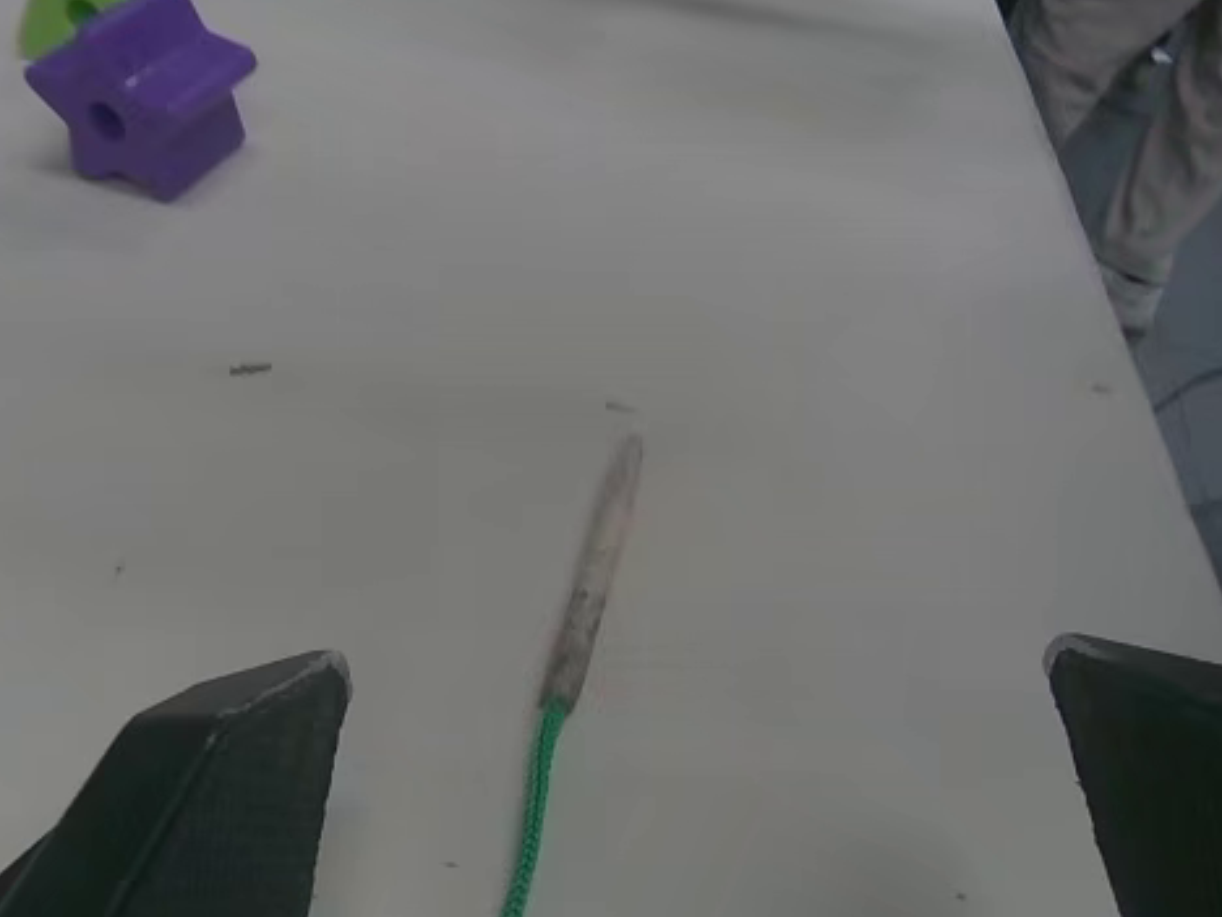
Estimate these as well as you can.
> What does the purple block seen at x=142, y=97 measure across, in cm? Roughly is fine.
4 cm or so.
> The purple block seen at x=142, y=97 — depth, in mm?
186 mm or so.
